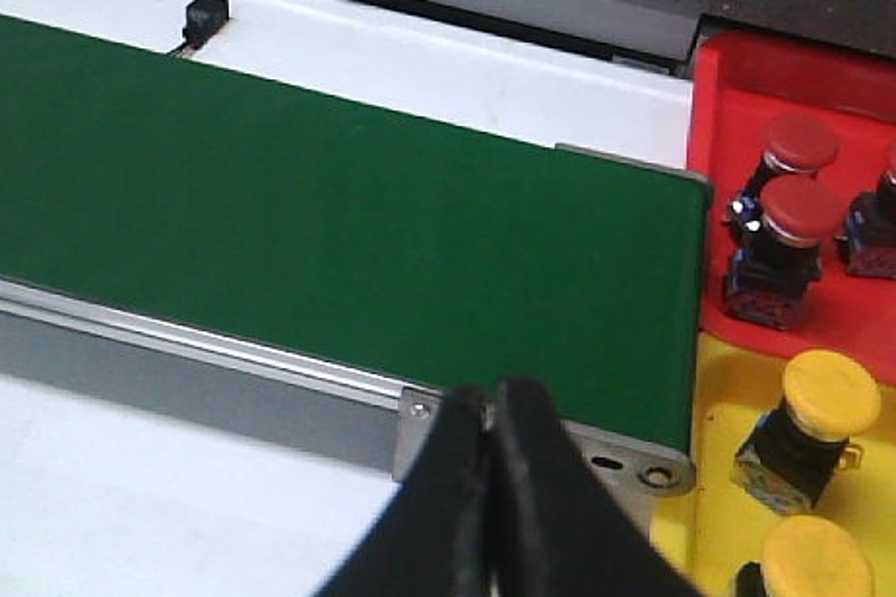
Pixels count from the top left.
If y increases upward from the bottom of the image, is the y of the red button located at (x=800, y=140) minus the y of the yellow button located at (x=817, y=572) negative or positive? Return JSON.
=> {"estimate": "positive"}
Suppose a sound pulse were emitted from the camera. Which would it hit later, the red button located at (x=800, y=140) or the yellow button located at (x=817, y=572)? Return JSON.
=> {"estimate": "the red button"}
